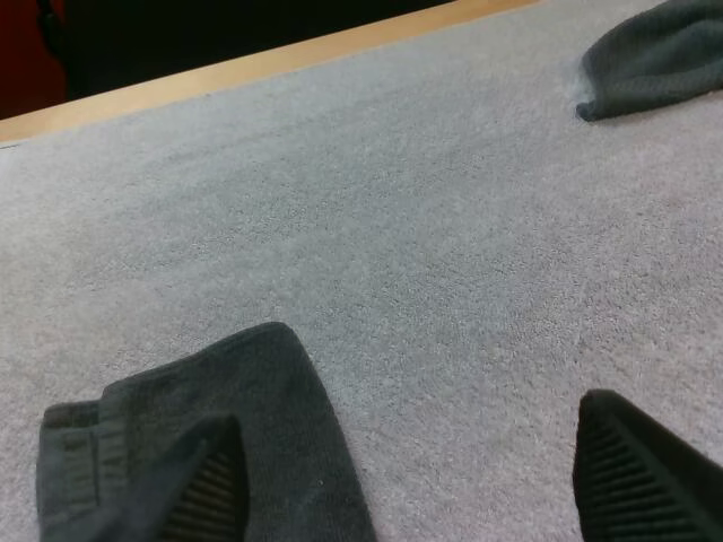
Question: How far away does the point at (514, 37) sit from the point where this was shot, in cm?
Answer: 57.7 centimeters

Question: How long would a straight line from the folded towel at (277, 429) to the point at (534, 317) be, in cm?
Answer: 14.4 centimeters

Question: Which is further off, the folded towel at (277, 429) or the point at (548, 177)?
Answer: the point at (548, 177)

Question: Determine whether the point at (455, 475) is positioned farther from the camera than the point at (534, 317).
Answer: no

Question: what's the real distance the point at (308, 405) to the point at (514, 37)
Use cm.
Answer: 39.1 centimeters

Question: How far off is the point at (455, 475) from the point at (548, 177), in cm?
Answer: 22.6 centimeters

